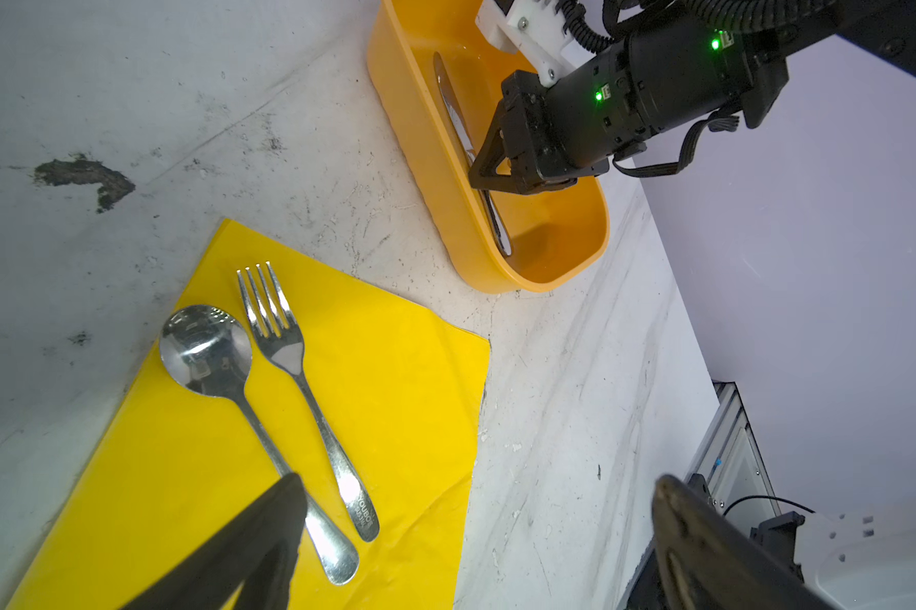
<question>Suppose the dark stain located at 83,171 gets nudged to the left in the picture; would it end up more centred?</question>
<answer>No</answer>
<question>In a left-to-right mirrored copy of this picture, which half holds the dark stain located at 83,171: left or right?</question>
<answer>Right</answer>
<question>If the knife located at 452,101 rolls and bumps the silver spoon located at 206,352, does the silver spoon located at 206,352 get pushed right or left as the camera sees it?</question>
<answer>Left</answer>
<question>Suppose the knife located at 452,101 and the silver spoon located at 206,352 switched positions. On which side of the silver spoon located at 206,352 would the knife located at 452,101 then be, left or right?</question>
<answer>Left</answer>
